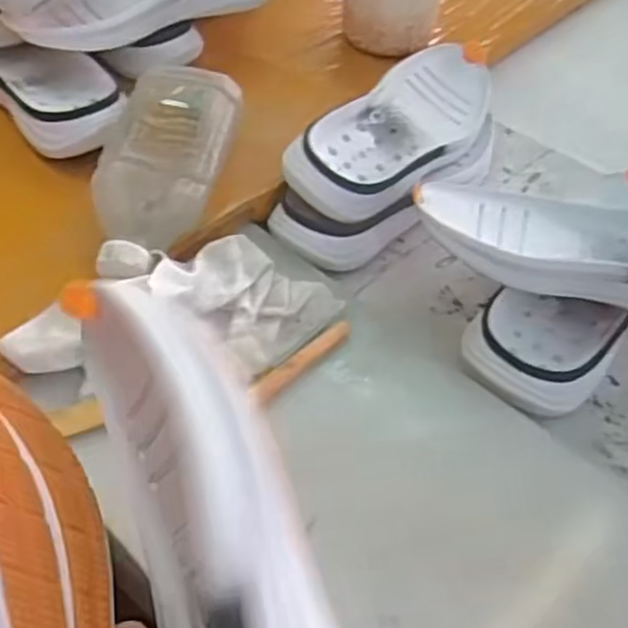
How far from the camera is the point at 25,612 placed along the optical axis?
27.4 cm

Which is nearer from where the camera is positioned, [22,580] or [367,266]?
[22,580]

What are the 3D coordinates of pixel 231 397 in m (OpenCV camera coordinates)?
(-0.031, 0.031, 0.290)

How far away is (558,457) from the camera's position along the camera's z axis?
523mm

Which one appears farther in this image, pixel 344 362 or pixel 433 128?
pixel 433 128

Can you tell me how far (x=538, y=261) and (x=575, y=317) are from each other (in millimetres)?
61

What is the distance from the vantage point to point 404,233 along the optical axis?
0.684 meters

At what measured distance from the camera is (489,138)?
2.368 ft

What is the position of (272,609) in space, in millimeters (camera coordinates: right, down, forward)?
(-14, 98, 263)

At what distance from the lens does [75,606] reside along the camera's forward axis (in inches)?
11.53

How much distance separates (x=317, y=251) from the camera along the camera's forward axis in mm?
627

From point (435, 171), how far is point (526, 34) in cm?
30.8

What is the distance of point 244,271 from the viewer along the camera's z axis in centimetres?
57.3

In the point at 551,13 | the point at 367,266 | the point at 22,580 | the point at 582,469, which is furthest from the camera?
the point at 551,13

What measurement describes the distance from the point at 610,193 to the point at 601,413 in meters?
0.223

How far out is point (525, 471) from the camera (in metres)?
0.510

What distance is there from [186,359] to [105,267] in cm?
27.3

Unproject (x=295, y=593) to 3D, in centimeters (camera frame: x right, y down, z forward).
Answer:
(-0.7, 9.5, 26.8)

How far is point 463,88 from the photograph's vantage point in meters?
0.732

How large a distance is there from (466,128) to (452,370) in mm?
258

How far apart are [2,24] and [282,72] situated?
11.05 inches

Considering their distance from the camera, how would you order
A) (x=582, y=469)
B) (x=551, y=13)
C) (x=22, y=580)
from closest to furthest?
(x=22, y=580)
(x=582, y=469)
(x=551, y=13)
